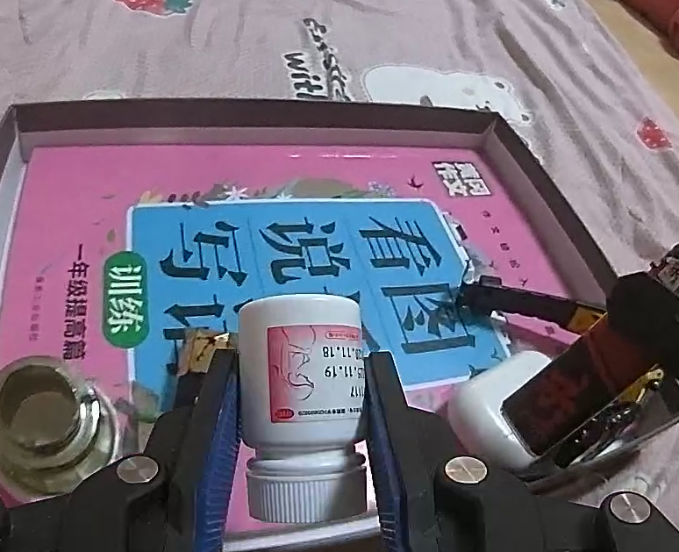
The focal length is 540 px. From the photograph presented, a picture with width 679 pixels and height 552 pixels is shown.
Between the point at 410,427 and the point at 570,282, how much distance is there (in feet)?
0.73

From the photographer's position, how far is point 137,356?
0.673 feet

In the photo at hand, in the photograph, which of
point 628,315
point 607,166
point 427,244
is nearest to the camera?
point 628,315

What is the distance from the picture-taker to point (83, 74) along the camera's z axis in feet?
1.04

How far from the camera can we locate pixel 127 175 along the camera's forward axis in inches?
10.48

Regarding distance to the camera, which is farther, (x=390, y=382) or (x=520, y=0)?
(x=520, y=0)

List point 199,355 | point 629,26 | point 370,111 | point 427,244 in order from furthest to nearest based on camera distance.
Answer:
point 629,26 → point 370,111 → point 427,244 → point 199,355

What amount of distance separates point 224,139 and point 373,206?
93 millimetres

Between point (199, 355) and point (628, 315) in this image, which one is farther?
point (199, 355)

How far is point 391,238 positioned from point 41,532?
23.3 centimetres

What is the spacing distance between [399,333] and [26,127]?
0.732ft

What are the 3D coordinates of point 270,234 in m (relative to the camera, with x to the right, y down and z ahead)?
(-0.034, -0.020, 0.263)

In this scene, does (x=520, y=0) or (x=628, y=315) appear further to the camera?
(x=520, y=0)

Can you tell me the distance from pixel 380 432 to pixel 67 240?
19.4 cm

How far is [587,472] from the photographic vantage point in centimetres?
20.8

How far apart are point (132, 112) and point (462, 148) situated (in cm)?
21.2

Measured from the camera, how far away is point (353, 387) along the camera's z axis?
0.11 meters

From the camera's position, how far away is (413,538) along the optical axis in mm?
74

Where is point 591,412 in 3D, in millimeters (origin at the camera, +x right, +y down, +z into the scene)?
(79, 44, 153)

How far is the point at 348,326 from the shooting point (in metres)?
0.11

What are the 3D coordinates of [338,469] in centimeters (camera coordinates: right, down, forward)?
(0.0, 3.9, 10.4)

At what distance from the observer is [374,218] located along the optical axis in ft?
0.95

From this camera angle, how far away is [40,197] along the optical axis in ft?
0.79
